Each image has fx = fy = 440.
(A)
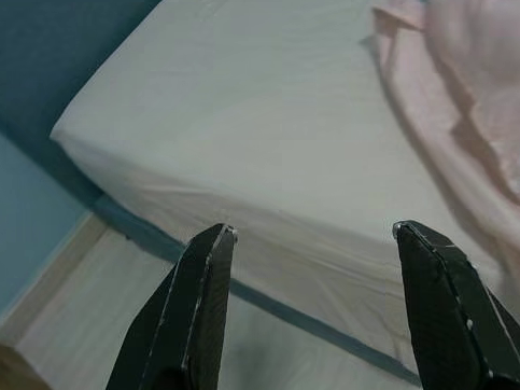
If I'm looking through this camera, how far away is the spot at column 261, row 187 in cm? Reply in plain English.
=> Around 49.0 cm.
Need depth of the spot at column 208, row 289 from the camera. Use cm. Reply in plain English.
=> That's 8.4 cm.
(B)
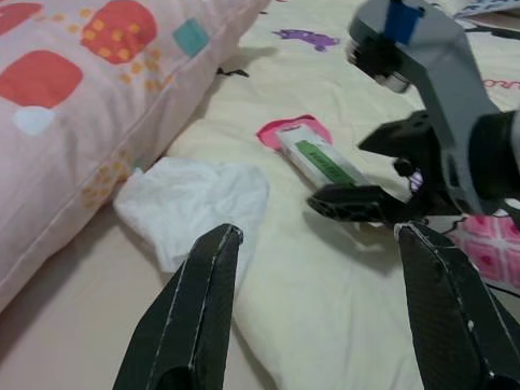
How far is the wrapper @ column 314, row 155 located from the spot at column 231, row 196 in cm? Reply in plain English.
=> Somewhere around 8.7 cm.
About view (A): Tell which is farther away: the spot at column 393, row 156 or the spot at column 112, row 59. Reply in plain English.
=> I think the spot at column 112, row 59.
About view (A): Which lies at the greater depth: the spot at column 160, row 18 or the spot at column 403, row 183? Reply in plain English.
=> The spot at column 160, row 18 sits farther back.
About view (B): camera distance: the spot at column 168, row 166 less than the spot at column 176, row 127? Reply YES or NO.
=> YES
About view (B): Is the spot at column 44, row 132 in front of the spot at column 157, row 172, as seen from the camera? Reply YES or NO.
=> YES
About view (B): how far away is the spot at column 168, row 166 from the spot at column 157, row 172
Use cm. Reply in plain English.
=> Approximately 1.0 cm.
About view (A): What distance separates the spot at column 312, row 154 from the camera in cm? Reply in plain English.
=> I'd say 48.7 cm.
